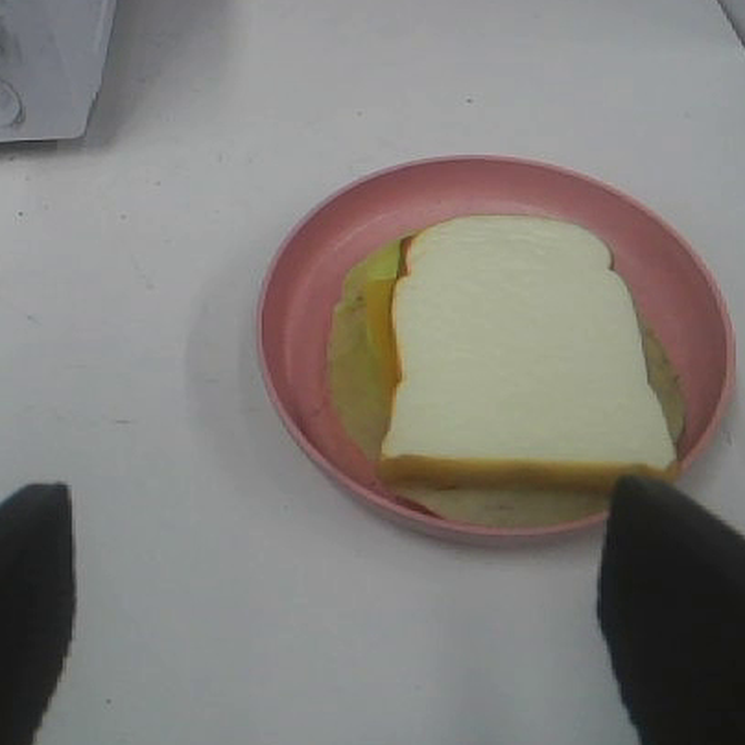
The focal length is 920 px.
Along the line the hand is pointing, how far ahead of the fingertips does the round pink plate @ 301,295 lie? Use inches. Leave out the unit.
12.4
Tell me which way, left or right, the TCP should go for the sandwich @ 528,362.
right
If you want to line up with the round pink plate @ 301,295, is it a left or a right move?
left
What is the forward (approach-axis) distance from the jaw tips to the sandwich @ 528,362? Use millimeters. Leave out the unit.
233
